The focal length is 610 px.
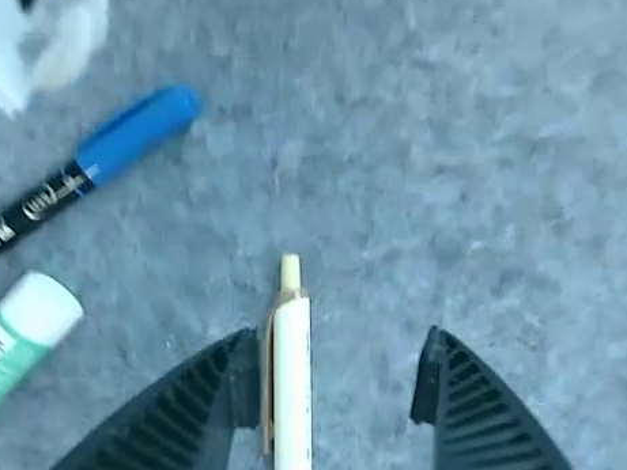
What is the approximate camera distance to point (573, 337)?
0.18 m

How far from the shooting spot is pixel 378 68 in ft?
0.64

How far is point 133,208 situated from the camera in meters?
0.19

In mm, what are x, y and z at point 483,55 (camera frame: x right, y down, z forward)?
(53, -57, 193)

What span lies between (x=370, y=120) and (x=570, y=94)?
0.06m

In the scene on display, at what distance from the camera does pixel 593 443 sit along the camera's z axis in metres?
0.18

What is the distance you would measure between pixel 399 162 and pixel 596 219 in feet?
0.20

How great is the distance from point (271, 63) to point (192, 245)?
2.47 inches

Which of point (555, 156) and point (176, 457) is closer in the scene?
point (176, 457)

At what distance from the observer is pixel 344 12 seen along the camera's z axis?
0.644ft

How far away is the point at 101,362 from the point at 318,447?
7.1 cm

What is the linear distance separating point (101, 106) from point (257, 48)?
0.05 meters

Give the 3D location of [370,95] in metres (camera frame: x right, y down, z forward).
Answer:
(0.018, -0.044, 0.193)

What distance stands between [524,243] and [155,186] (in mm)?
115

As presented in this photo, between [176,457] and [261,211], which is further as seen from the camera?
[261,211]

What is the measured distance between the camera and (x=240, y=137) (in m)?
0.19

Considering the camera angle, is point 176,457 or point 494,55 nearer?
point 176,457

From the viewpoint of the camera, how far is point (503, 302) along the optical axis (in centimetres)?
18.2

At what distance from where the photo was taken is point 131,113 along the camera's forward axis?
18.9 centimetres

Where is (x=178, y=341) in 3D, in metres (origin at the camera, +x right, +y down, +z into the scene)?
(-0.041, 0.033, 0.187)

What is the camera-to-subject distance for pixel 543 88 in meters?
0.19
